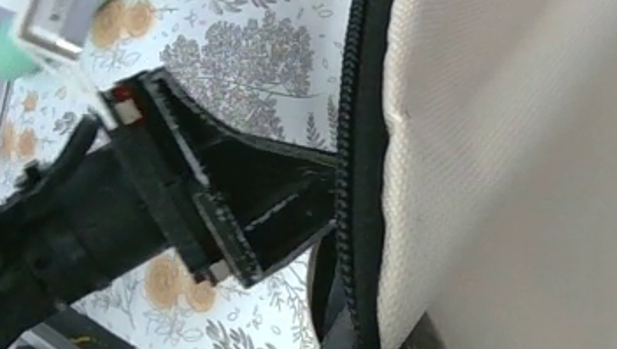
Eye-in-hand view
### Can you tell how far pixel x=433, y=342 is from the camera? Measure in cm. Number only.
11.3

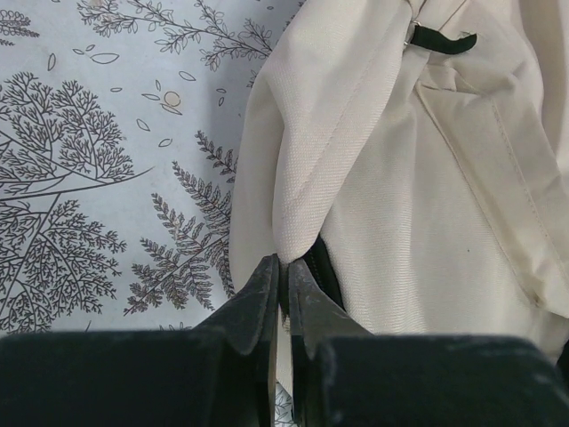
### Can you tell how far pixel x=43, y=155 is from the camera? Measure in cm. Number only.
15.4

